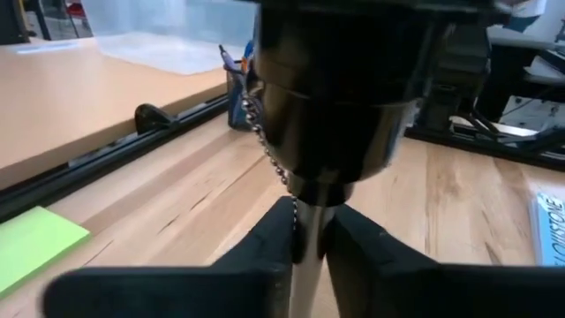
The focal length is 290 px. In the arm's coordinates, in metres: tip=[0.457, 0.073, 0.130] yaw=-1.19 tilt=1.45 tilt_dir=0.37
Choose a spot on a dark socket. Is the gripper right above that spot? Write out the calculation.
Dark socket: at (340, 97)
Where the gripper would land: below the picture
Gap right in the picture ≈ -0.004 m
Gap up in the picture ≈ -0.033 m (as if seen from straight overhead; perspective puts the point's pixel above the landing spot)
Picture right, in the arm's axes = (cos(yaw), sin(yaw)) = (cos(-1.19), sin(-1.19)) = (0.372, -0.928)
Picture up, in the arm's axes = (-sin(yaw), cos(yaw)) = (0.928, 0.372)
Move = gap right × picture right + gap up × picture up = -0.004 × (0.372, -0.928) + (-0.033) × (0.928, 0.372) = (-0.032, -0.009) m
Goal = tip + move = (0.457, 0.073) + (-0.032, -0.009) = (0.425, 0.064) m
Distance to move = √((-0.032)² + (-0.009)²) = 0.033 m
Lined up (within 0.02 m)? 0.033 ≥ 0.02, so no
